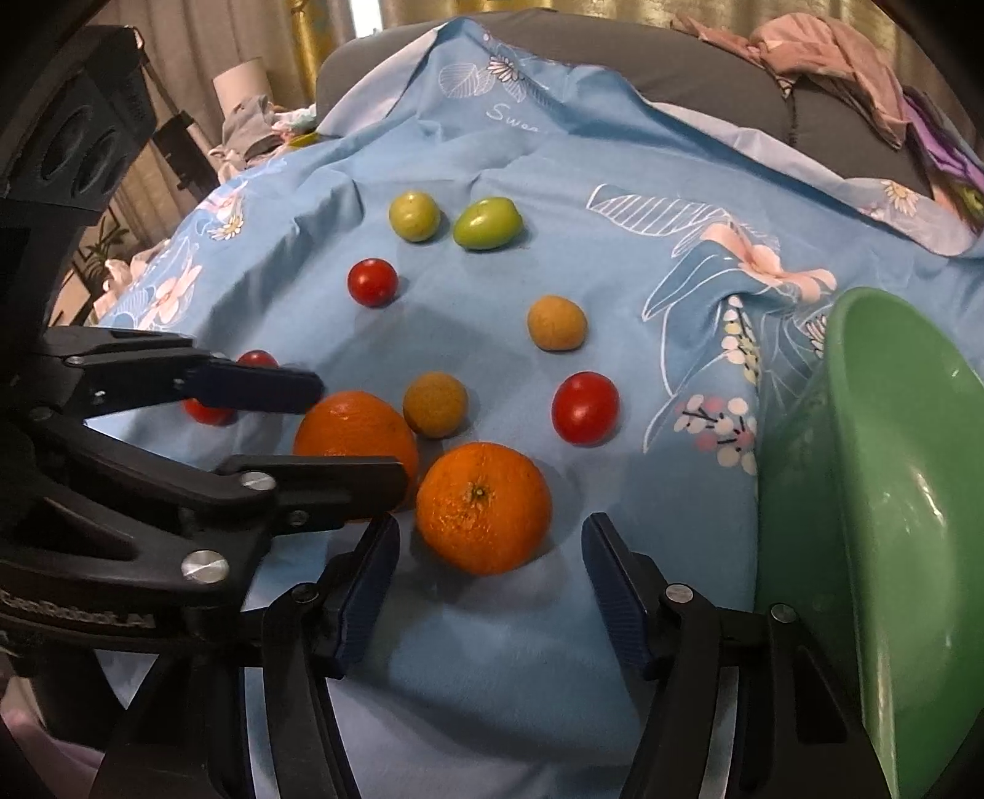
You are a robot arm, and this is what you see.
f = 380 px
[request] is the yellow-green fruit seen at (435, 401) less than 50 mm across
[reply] Yes.
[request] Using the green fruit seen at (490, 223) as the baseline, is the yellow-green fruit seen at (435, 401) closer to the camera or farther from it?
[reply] Closer.
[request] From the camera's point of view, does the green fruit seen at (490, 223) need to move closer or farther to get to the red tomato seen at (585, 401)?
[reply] Closer.
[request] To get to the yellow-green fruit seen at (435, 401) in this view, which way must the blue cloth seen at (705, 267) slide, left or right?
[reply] Left.
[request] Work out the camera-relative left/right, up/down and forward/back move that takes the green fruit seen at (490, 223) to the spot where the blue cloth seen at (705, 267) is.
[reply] 113 mm right, then 39 mm down, then 44 mm back.
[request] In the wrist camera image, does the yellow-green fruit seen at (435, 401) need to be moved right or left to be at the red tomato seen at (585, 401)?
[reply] Right.
